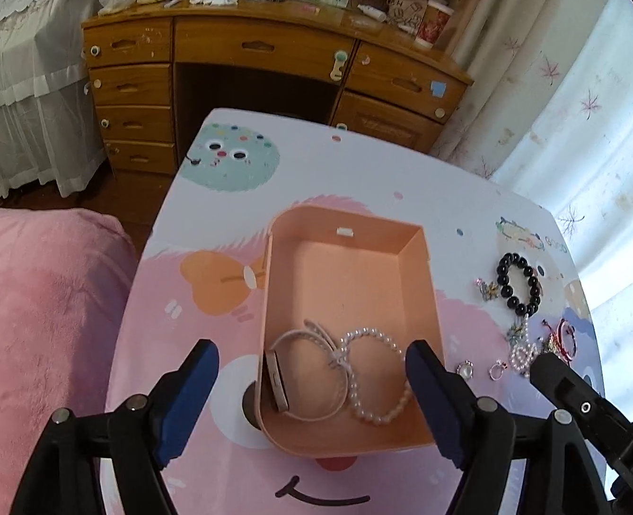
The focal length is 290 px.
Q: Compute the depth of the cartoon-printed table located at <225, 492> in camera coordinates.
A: I'd estimate 14.2 centimeters.
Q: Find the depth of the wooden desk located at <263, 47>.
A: 61.3 centimeters.
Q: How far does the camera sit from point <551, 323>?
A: Roughly 30.0 centimeters.
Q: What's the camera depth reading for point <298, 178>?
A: It's roughly 30.8 centimeters from the lens.
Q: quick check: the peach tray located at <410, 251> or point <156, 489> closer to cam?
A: I'd say point <156, 489>.
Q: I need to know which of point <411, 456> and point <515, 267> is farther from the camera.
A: It would be point <515, 267>.
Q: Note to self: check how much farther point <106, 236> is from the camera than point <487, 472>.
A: About 35.6 centimeters.
